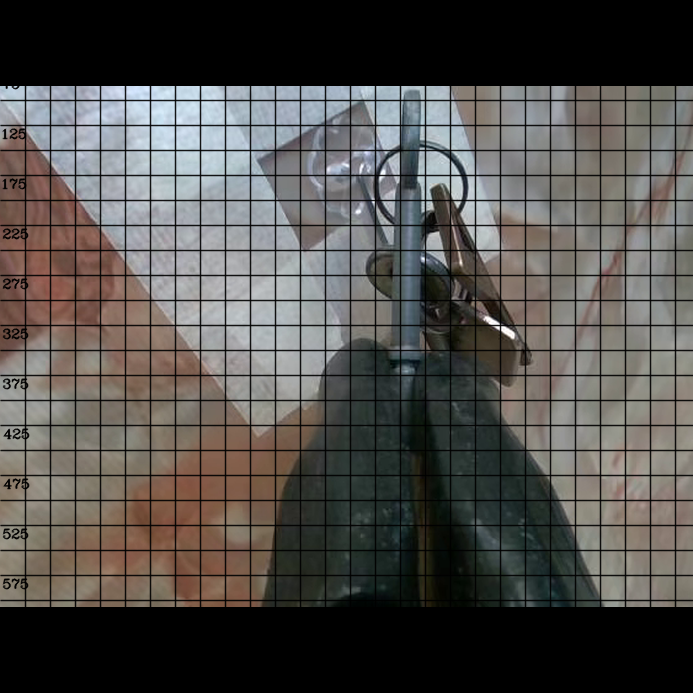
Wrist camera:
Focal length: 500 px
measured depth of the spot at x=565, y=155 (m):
0.177
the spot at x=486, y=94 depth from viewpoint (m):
0.147
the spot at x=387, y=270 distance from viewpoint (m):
0.121
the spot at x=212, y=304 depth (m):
0.111
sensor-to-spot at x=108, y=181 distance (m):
0.096
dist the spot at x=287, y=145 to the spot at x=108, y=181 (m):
0.039
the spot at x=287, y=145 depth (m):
0.114
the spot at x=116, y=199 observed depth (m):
0.097
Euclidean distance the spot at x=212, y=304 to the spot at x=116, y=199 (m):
0.028
